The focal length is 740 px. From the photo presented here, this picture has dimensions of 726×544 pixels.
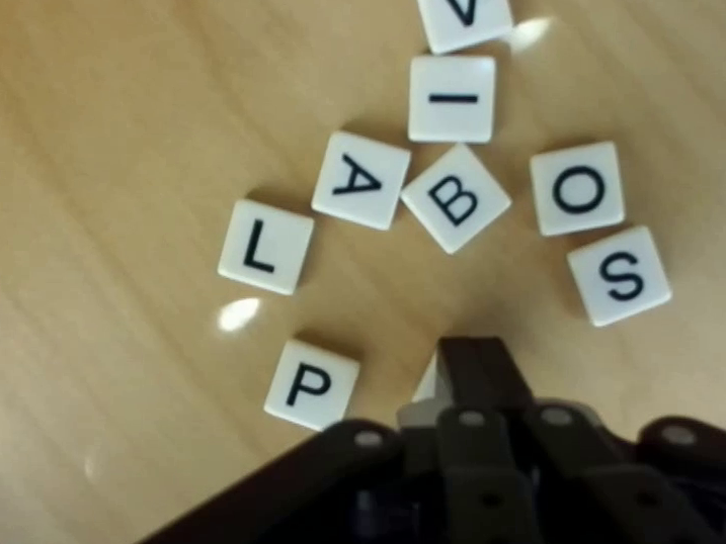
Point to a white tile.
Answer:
(427, 384)

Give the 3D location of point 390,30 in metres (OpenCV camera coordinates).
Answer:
(0.006, -0.054, 0.170)

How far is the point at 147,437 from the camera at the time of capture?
0.594ft

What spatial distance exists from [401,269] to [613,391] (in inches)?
2.32

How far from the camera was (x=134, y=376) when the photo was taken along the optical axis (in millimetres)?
180

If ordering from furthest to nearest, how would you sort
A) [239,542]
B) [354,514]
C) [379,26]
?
[379,26] → [354,514] → [239,542]

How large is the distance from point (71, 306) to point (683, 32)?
0.155 m

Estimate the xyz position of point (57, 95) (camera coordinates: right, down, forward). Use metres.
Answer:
(-0.071, -0.041, 0.172)

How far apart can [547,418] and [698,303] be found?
0.230 ft

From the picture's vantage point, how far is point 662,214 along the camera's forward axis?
0.175 m

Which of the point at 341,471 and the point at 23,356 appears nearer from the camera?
the point at 341,471

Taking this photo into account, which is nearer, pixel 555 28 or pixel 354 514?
pixel 354 514

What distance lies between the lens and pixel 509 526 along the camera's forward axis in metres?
0.092

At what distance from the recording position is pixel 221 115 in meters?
0.172

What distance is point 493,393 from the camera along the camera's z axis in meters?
0.140

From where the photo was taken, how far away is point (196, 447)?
181mm

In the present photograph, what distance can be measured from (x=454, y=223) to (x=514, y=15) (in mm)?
48

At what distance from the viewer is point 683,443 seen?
0.119 m
